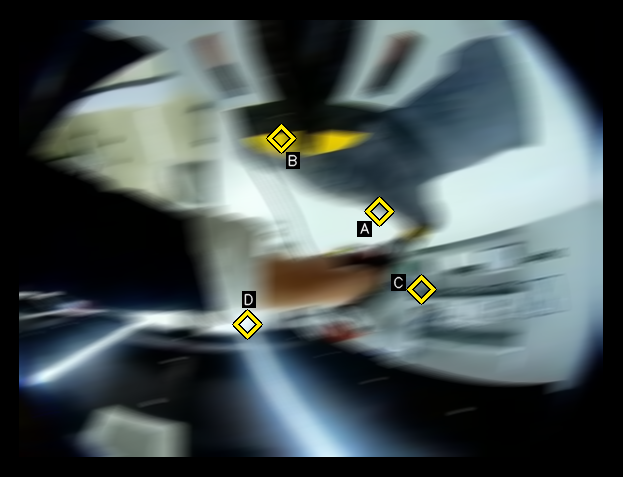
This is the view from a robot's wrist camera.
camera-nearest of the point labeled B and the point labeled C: point labeled B
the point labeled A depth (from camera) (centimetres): 49
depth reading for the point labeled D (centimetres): 535
